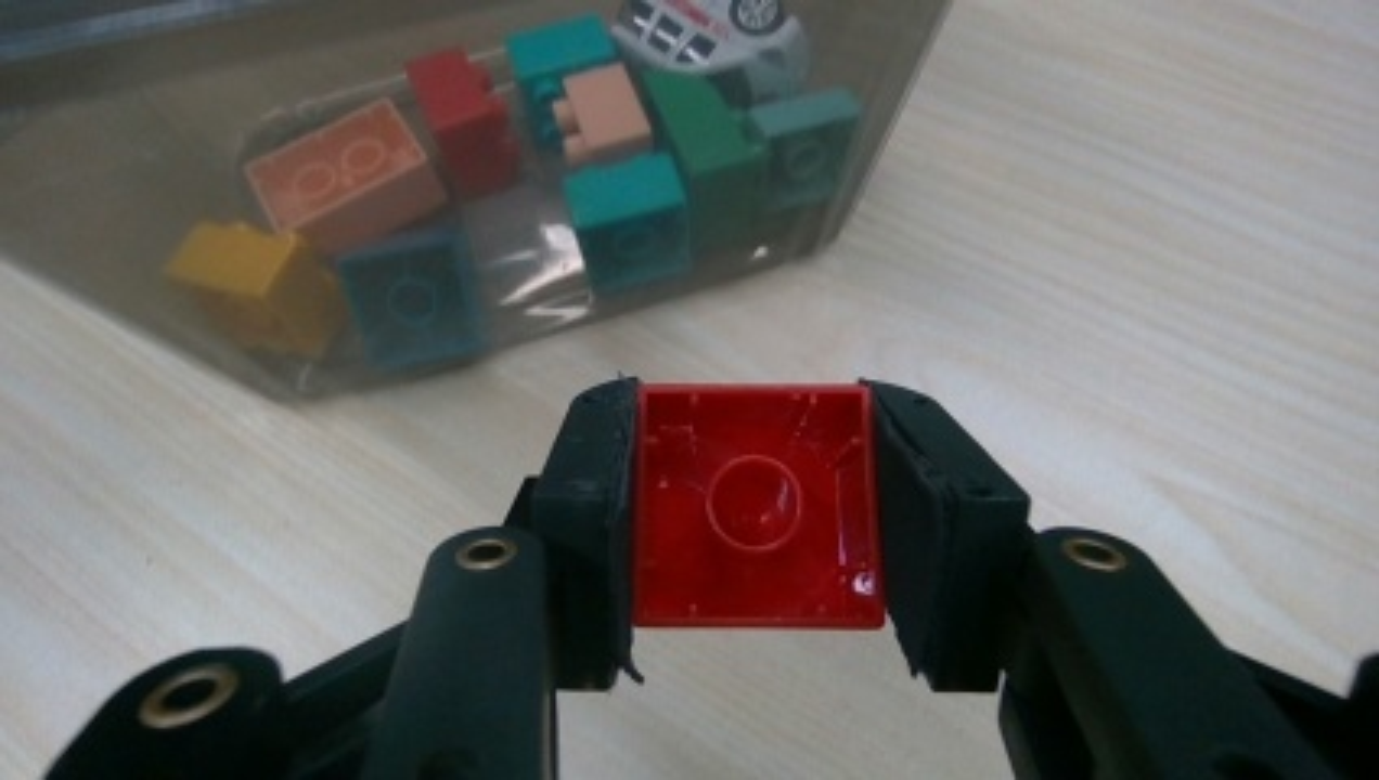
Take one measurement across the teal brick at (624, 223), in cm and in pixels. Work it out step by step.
True span ≈ 2.8 cm
Opposite edges: (575, 236), (683, 209)
Span in pixels = sqrt((683 - 575)^2 + (236 - 209)^2) = 111 px
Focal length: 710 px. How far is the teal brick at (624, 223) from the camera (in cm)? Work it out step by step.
Depth = focal length * true span / span in pixels = 710 * 2.8 / 111 = 17.9 cm
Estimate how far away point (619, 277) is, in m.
0.199
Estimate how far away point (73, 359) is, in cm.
21.6
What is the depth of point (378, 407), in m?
0.207
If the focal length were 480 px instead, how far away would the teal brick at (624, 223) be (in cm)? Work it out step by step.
Depth = focal length * true span / span in pixels = 480 * 2.8 / 111 = 12.1 cm
